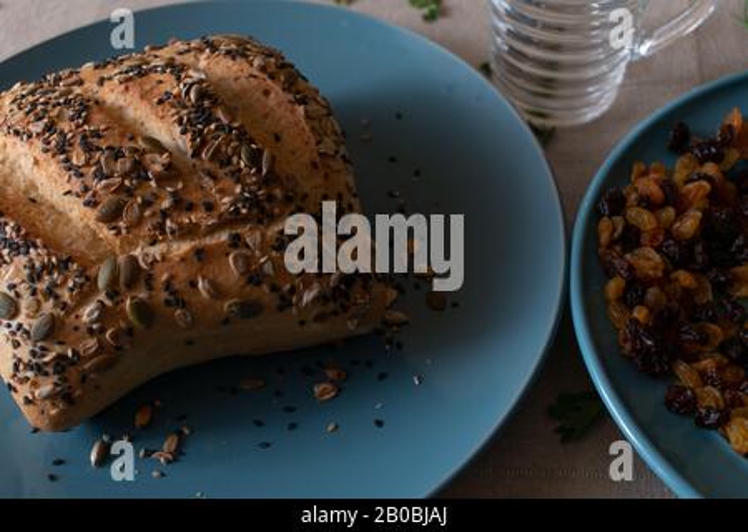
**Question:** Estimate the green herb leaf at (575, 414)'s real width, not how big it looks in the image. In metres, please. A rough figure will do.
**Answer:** Roughly 0.02 metres

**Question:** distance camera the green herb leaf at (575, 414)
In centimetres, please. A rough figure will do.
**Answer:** Roughly 47 centimetres

